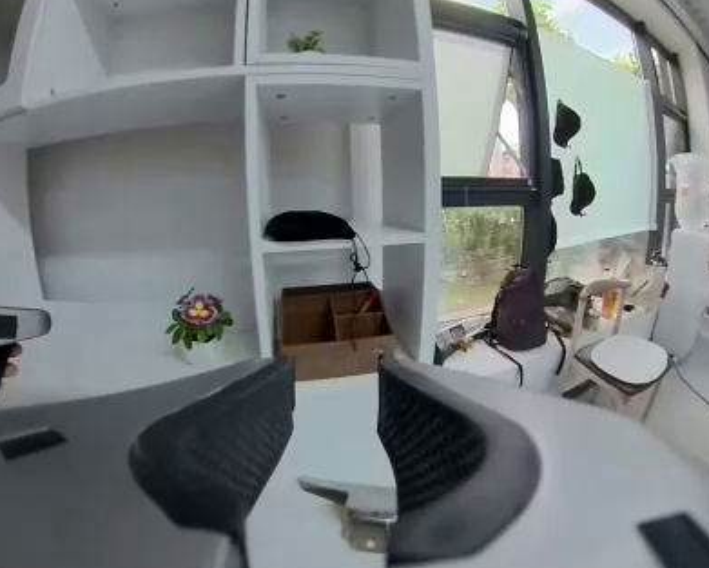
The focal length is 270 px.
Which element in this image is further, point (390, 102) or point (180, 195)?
point (180, 195)

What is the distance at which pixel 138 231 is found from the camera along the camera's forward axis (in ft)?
1.960

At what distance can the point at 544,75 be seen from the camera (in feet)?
3.124

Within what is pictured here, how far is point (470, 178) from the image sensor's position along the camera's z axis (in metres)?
1.060

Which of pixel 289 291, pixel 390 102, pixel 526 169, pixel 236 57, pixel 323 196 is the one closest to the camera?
pixel 236 57

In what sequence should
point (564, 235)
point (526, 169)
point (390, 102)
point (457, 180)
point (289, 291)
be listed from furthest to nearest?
point (564, 235)
point (526, 169)
point (457, 180)
point (289, 291)
point (390, 102)

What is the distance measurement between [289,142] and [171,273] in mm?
471

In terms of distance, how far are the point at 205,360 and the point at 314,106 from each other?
0.505 meters

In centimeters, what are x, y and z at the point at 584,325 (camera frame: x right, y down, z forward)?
(115.2, 25.9, 118.9)

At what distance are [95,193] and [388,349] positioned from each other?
2.710ft

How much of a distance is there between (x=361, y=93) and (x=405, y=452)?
0.440 metres

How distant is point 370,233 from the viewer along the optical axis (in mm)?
440

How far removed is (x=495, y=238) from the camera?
1.302 m

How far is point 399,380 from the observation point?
3.91 inches

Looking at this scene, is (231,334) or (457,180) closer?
(231,334)

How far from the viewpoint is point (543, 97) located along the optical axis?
982 millimetres

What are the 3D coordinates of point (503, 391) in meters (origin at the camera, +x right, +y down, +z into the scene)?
(0.046, 0.035, 0.081)

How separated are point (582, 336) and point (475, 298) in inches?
22.36

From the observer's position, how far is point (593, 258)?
4.997 feet

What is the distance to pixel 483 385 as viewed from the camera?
86mm

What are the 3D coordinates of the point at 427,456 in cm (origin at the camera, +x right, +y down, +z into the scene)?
(2.4, 5.7, 8.6)

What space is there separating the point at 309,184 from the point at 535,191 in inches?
44.88

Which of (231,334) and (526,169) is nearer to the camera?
(231,334)
